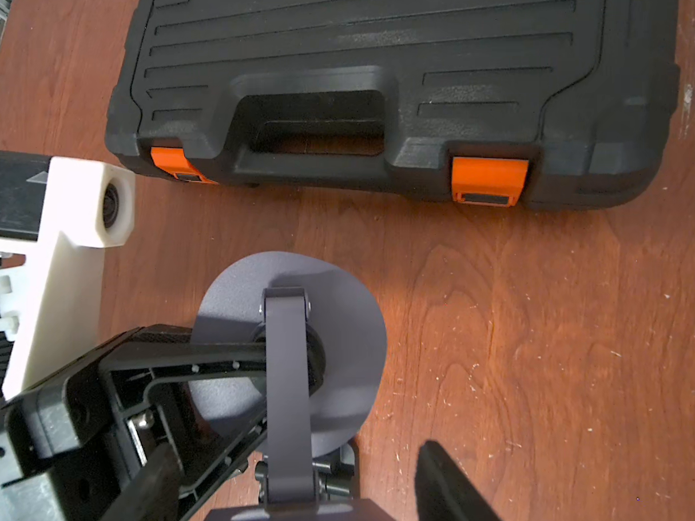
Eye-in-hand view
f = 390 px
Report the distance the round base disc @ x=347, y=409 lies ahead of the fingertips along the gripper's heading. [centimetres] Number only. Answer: 5.5
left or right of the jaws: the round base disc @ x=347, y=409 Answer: right
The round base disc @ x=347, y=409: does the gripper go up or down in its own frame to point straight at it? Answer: down
